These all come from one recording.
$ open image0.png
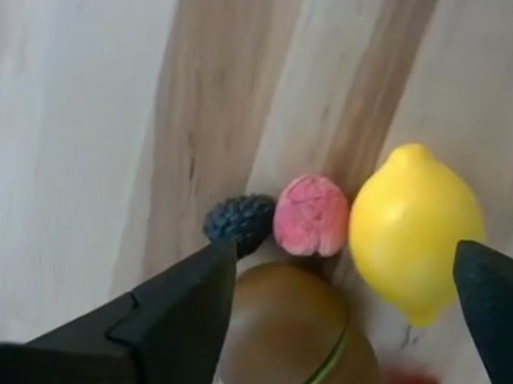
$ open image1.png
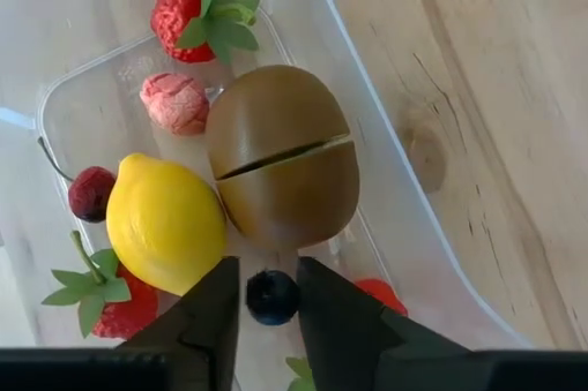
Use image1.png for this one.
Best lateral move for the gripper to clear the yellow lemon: right.
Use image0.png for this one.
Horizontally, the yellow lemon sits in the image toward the right.
